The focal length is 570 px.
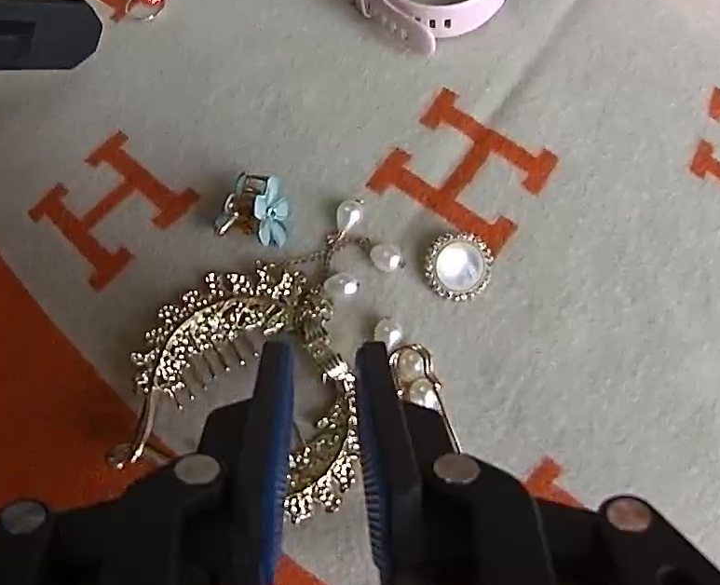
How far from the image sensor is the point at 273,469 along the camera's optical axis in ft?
0.275

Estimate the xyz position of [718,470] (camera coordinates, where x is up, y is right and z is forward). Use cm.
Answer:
(-5.6, 10.6, 13.9)

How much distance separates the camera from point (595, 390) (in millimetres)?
149

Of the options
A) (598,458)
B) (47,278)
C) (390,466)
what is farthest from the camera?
(47,278)

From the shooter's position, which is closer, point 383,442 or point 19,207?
point 383,442

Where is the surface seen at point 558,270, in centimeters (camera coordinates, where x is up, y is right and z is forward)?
(0.5, 5.8, 16.0)

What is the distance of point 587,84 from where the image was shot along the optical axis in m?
0.178

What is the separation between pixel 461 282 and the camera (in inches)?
6.22

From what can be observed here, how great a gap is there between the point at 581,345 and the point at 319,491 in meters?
0.082

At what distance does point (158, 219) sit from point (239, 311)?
0.042m

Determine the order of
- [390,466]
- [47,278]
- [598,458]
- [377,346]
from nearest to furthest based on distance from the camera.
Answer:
[390,466]
[377,346]
[598,458]
[47,278]

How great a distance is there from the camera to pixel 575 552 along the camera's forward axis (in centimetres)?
7.2

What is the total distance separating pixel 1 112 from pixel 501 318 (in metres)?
0.203

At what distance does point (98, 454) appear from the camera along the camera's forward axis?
0.150 meters

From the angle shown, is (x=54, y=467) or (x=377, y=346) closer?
(x=377, y=346)

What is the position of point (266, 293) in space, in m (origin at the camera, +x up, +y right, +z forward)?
(-0.001, -0.026, 0.160)

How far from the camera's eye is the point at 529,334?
0.508ft

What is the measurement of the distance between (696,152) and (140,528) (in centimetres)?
19.3

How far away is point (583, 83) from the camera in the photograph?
179mm

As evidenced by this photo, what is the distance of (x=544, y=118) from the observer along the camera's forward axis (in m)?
0.175

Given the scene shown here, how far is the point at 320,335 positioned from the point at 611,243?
0.298ft

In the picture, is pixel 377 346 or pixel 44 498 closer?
pixel 377 346

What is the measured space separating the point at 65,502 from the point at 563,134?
0.193 m
